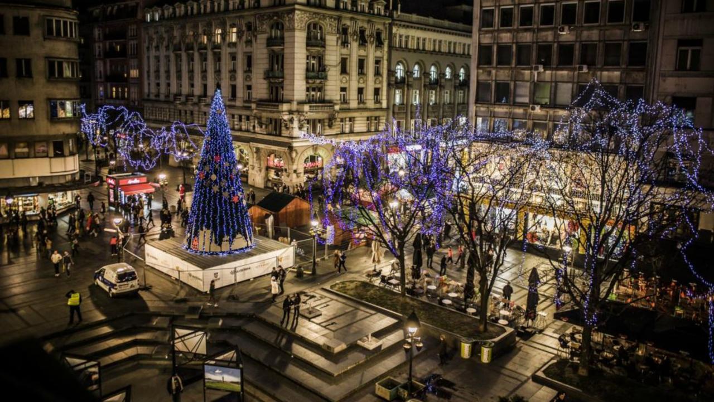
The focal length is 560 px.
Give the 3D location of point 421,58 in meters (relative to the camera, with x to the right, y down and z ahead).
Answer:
(8.12, -17.85, 69.62)

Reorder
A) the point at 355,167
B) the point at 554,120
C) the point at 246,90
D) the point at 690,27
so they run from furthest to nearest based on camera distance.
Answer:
the point at 246,90 → the point at 355,167 → the point at 554,120 → the point at 690,27

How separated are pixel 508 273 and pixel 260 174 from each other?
32.5 metres

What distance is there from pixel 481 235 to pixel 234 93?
43764 mm

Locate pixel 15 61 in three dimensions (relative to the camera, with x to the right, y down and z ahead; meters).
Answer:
(-25.00, -10.25, 40.75)

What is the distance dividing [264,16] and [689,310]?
4621 cm

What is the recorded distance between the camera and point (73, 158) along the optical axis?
4525 centimetres

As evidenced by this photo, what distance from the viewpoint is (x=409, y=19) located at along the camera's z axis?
66.3m

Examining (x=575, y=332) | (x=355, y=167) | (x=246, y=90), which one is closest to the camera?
(x=575, y=332)

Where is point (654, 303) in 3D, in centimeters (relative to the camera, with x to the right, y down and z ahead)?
(1314, 452, 2464)

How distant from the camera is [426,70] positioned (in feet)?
232

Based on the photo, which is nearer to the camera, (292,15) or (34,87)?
(34,87)

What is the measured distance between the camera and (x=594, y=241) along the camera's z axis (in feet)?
72.6

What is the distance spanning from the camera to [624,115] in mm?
34438

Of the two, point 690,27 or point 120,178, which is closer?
point 690,27

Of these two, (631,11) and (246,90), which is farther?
(246,90)

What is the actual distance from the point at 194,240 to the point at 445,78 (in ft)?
167

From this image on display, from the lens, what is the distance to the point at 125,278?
2831 cm

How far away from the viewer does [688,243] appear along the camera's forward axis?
84.4 ft

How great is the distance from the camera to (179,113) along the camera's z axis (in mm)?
69875

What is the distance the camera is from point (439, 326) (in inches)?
1025

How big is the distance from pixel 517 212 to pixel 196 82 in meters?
49.5

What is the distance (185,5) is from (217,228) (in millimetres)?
43935
